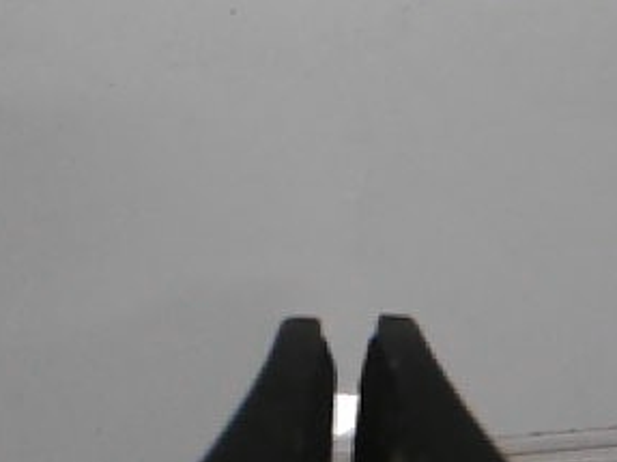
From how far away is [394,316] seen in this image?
0.114 m

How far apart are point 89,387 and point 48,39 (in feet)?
0.183

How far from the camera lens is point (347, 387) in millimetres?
105

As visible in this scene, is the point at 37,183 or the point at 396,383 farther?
the point at 37,183

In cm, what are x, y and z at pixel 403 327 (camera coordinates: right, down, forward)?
(1.0, 1.0, 11.0)

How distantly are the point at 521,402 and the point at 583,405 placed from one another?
1.1 cm

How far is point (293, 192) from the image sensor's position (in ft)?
0.578

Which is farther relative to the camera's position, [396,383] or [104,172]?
[104,172]

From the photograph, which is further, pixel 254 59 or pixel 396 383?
pixel 254 59

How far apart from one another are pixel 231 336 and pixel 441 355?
3.5 centimetres

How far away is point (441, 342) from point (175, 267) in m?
0.045

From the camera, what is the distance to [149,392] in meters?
0.172

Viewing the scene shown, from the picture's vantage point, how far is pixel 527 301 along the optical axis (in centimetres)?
18.0

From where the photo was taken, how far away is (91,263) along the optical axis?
172 mm

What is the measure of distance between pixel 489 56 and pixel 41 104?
0.076m

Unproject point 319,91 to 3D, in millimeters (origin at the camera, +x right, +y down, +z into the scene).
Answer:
(2, -24, 178)

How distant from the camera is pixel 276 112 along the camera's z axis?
0.580 feet

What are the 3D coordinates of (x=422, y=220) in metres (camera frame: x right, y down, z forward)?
(0.019, -0.002, 0.178)

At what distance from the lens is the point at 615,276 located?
7.16 inches

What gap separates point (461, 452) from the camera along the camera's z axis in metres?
0.087
